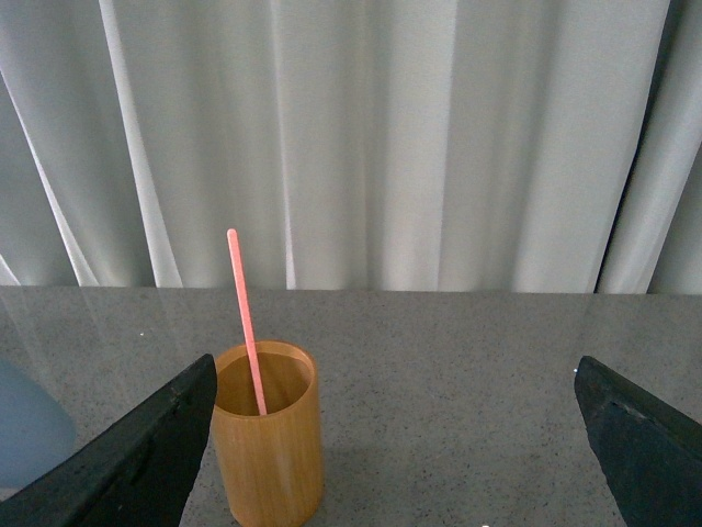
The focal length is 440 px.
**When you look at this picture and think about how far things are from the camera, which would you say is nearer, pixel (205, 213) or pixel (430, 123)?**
pixel (430, 123)

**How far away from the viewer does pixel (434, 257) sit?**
about 61.9 centimetres

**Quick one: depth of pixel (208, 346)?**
about 54.2 centimetres

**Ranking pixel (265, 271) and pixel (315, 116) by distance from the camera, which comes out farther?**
pixel (265, 271)

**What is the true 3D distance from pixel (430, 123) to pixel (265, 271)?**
about 33.0 centimetres

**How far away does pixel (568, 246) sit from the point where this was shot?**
about 60.7 centimetres

